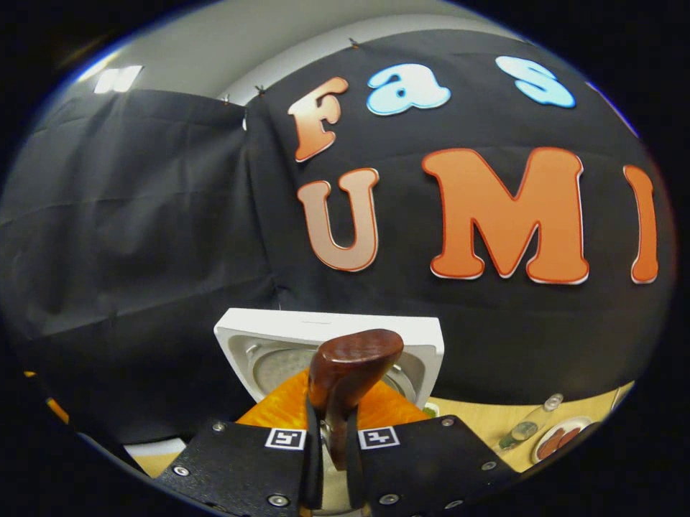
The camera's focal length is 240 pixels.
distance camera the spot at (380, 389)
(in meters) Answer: Roughly 0.105 m
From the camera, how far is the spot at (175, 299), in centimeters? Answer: Roughly 61.2 cm
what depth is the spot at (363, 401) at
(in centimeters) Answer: Roughly 9.4 cm
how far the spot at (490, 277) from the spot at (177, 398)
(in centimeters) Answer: Roughly 118.1 cm
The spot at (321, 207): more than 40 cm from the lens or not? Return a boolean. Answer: True
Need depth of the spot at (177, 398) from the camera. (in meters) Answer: Roughly 0.586 m
